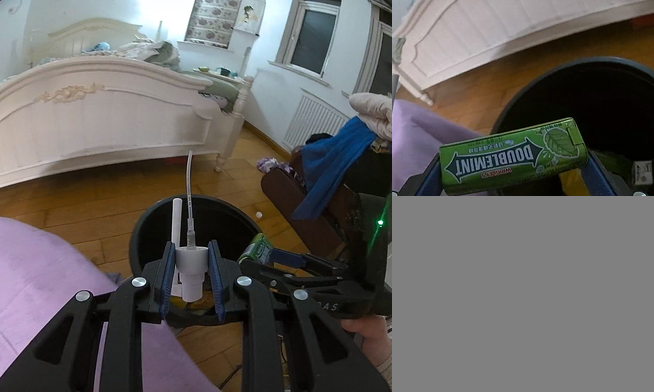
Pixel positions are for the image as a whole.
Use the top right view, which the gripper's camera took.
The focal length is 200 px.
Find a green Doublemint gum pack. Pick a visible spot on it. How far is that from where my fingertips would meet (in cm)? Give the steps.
Where the fingertips would meet: pixel (514, 161), depth ≈ 12.9 cm
Green Doublemint gum pack: pixel (512, 157), depth ≈ 10.3 cm
Ahead = object depth − fingertip depth = 10.3 − 12.9 = -2.6 cm
Right of the fingertips ≈ -0.2 cm
Down from the fingertips ≈ -0.9 cm
Total distance = √(ahead² + right² + down²) = √((-2.6)² + (-0.2)² + (-0.9)²) = 2.8 cm
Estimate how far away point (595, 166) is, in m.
0.096
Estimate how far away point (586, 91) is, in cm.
32.4
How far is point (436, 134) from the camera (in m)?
0.282
